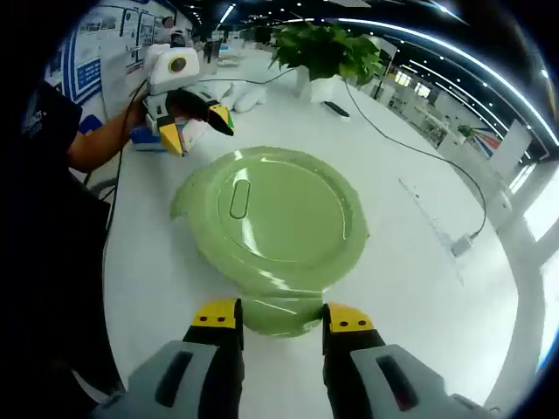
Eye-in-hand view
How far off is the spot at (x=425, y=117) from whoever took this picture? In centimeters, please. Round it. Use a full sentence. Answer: In this image, the depth of the spot at (x=425, y=117) is roughly 273 centimeters.
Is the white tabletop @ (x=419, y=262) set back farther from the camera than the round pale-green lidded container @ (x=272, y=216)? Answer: yes
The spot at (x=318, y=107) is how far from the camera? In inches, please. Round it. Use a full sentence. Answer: The camera is separated from the spot at (x=318, y=107) by 21 inches.
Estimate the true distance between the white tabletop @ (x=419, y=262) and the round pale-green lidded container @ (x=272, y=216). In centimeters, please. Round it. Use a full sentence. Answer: The round pale-green lidded container @ (x=272, y=216) lies at a distance from the white tabletop @ (x=419, y=262) of about 26 centimeters.
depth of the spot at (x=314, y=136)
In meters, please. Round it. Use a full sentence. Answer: The range from the camera to the spot at (x=314, y=136) is 0.40 meters.
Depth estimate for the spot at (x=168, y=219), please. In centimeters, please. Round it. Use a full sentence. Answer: The z-distance from the camera to the spot at (x=168, y=219) is 20 centimeters.
